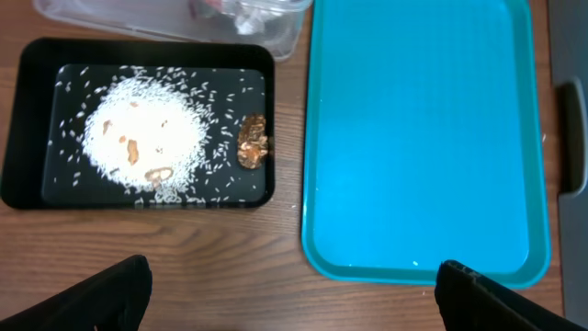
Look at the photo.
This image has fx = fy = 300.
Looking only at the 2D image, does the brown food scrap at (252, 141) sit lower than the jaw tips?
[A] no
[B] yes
A
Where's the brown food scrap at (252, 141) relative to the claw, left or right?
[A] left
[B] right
A
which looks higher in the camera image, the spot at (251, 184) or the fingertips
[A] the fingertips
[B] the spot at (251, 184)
B
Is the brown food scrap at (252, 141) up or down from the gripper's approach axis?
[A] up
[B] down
B
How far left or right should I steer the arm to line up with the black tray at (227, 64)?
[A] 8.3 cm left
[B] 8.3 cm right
A
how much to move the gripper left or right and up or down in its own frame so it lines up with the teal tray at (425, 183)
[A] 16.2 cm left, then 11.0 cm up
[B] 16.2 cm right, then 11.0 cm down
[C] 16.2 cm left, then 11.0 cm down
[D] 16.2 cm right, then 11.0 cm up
B
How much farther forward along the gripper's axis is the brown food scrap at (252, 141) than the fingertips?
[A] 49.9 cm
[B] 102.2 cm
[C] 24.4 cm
C
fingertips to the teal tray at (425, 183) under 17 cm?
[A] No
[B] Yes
A
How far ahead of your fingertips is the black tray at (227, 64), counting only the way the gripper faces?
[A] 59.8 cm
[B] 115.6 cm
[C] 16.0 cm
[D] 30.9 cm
D
